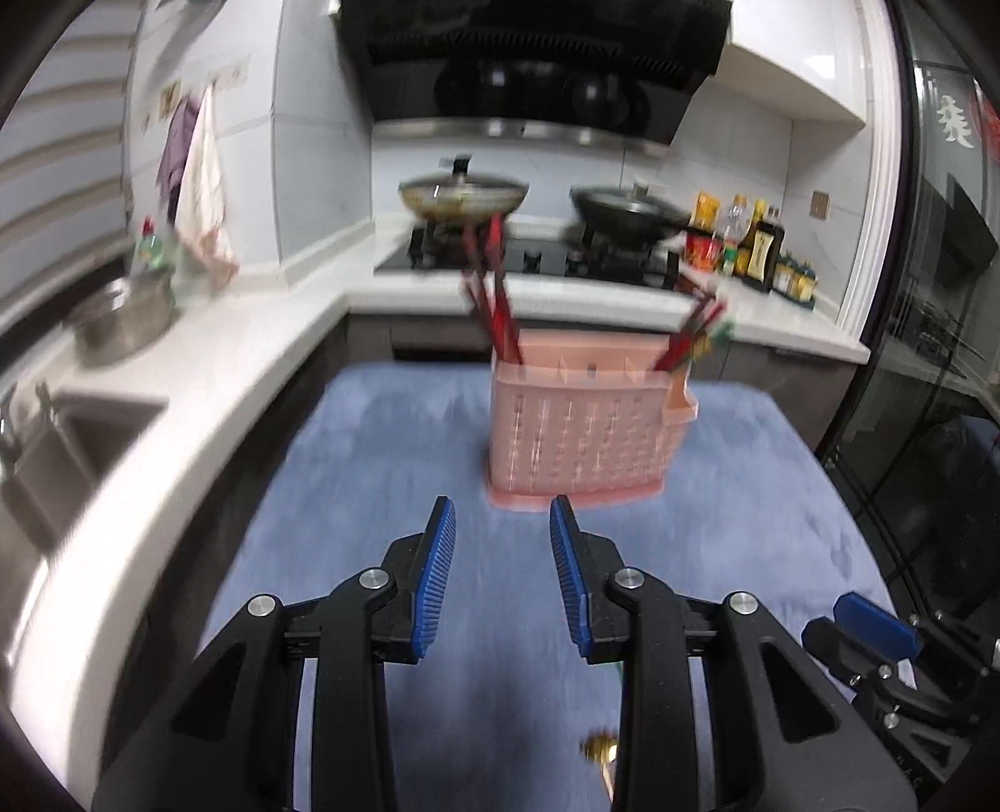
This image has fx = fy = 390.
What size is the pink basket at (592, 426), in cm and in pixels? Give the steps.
Physical size ≈ 16.3 cm
Edges: (590, 505), (596, 332)
Apparent size = √((596 - 590)² + (505 - 332)²) = 173 px
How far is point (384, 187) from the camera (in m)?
1.047
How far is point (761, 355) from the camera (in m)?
0.729
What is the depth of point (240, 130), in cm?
45.4
